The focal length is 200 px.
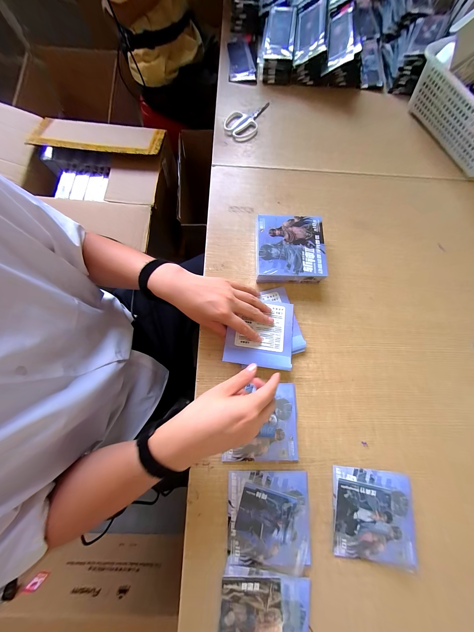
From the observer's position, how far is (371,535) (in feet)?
1.100

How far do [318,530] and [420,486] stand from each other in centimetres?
19.6

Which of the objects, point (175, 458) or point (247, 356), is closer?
point (175, 458)

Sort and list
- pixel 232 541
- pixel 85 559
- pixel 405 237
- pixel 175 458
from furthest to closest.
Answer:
pixel 85 559
pixel 405 237
pixel 232 541
pixel 175 458

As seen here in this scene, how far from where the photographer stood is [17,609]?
0.614 meters

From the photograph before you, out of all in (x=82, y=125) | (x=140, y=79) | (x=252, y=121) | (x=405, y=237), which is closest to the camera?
(x=405, y=237)

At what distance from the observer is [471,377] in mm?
408

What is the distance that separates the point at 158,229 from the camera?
2.366ft

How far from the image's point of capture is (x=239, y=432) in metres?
0.253

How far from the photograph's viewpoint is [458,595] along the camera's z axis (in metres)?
0.334

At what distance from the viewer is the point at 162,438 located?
0.828ft

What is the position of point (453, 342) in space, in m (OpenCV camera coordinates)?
(0.456, 0.056, 0.425)

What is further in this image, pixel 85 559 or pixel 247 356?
pixel 85 559

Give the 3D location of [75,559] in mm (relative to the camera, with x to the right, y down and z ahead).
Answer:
(-619, 932, 772)

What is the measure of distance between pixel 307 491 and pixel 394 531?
0.507 ft

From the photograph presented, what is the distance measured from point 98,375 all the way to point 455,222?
833mm

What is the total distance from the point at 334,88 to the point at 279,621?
1.155 m

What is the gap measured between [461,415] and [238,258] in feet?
1.783

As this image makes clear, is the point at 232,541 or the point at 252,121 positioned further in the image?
the point at 252,121

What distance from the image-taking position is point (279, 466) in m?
0.359

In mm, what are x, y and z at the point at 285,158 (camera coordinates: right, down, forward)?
(122, -395, 507)

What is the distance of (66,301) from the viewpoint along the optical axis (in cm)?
30.8

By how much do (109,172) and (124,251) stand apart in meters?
0.491
